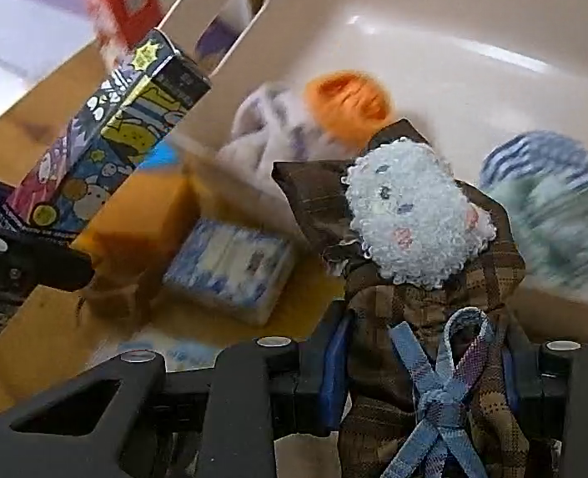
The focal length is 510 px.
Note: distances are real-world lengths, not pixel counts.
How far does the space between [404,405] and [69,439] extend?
0.231 feet

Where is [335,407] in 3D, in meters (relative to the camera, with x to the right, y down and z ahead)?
(0.007, 0.033, 0.096)

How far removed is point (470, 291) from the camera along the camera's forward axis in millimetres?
115

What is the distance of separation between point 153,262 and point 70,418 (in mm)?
215

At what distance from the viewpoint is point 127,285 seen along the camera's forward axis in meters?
0.291

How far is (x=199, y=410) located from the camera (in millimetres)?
93

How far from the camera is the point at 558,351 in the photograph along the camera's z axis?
8.8 centimetres

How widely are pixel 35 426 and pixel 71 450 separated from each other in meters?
0.015

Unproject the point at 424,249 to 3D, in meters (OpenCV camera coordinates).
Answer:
(0.029, 0.003, 0.114)

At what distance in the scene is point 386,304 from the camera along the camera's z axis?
118 mm

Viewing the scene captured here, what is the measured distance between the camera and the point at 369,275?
12.3cm

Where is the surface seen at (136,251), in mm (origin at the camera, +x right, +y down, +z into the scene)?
(-94, 10, 296)

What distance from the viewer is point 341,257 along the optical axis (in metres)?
0.129

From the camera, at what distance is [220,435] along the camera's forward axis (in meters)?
0.075

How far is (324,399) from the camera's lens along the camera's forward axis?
0.305 feet
